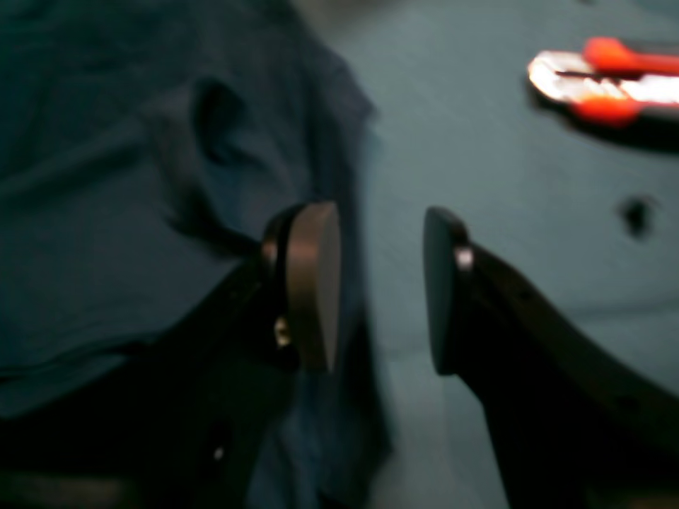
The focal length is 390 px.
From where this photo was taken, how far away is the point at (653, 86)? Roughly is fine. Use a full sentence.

The distance from the camera to the point at (653, 86) is 14 cm.

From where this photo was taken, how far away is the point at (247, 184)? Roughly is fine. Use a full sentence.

The distance from the camera to the point at (247, 184) is 19 cm.

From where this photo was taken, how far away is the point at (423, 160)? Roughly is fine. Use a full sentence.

The distance from the camera to the point at (423, 160) is 17 cm.

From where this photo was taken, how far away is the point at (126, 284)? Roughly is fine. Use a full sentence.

The distance from the camera to the point at (126, 284) is 20 cm.

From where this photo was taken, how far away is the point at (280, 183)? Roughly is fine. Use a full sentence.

The distance from the camera to the point at (280, 183) is 19 cm.

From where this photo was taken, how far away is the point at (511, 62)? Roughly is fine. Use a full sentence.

The distance from the camera to the point at (511, 62) is 17 cm.

